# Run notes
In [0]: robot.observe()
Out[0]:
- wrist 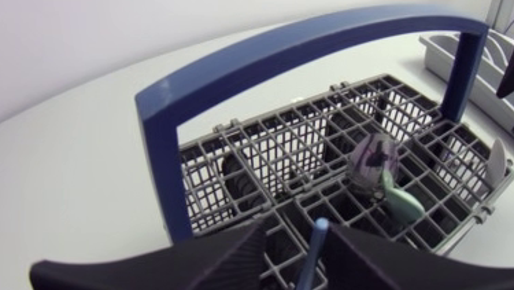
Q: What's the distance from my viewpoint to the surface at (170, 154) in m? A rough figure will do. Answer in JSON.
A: {"value_m": 0.10}
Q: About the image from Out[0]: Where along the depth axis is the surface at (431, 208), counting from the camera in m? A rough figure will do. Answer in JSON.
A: {"value_m": 0.16}
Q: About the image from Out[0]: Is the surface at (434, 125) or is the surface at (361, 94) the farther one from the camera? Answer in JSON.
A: {"value": "surface at (361, 94)"}
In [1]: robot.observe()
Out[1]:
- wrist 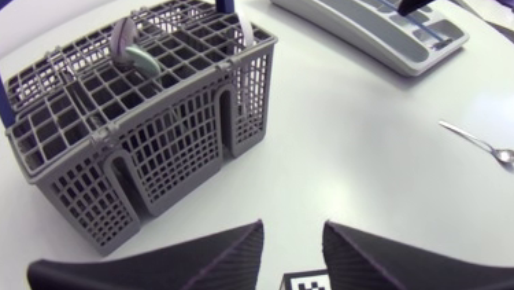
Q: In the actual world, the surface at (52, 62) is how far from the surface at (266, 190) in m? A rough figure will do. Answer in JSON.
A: {"value_m": 0.23}
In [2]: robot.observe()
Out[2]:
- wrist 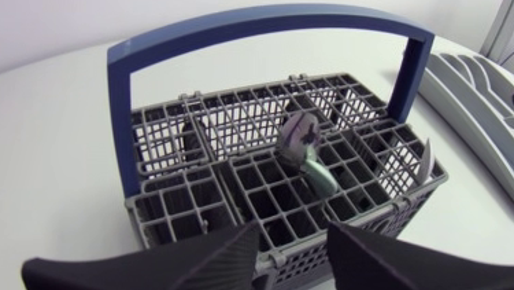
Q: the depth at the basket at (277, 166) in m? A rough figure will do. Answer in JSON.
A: {"value_m": 0.20}
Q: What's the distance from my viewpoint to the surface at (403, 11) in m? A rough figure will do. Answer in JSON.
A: {"value_m": 0.82}
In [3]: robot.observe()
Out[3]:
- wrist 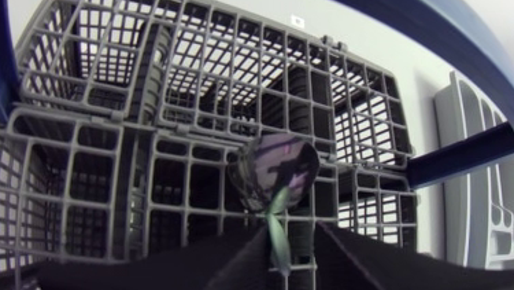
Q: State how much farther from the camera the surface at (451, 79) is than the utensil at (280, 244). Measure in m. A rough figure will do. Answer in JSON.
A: {"value_m": 0.30}
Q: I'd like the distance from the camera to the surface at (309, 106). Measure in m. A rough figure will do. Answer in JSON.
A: {"value_m": 0.15}
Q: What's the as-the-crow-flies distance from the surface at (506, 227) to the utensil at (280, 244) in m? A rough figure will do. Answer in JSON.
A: {"value_m": 0.55}
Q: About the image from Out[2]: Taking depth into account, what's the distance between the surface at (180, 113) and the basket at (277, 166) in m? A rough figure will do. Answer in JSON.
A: {"value_m": 0.10}
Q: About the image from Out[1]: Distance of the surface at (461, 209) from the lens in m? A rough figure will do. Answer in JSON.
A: {"value_m": 0.28}
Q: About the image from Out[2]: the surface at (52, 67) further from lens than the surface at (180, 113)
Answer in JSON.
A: {"value": true}
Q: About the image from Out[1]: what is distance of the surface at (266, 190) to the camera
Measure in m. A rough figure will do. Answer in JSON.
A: {"value_m": 0.29}
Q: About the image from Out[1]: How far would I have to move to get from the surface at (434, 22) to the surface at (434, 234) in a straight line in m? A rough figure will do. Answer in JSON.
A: {"value_m": 0.45}
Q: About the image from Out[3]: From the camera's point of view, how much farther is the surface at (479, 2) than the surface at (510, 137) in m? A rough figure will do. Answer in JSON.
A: {"value_m": 0.46}
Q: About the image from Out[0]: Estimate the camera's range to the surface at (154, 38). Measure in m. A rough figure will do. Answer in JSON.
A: {"value_m": 0.56}
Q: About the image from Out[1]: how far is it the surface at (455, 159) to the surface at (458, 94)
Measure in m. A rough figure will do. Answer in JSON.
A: {"value_m": 0.15}
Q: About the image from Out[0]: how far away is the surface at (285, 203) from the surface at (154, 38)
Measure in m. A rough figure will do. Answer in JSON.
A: {"value_m": 0.51}
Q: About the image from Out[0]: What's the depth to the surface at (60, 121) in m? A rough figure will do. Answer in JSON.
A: {"value_m": 0.44}
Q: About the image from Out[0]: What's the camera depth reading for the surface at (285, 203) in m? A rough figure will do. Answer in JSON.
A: {"value_m": 0.17}
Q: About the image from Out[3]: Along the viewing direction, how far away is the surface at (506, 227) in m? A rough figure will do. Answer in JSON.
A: {"value_m": 0.41}
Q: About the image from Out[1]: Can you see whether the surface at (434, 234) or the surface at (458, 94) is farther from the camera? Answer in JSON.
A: {"value": "surface at (458, 94)"}
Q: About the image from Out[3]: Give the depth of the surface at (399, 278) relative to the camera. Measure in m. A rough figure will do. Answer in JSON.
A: {"value_m": 0.05}
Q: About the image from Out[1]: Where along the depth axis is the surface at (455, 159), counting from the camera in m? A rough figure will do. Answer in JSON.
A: {"value_m": 0.32}
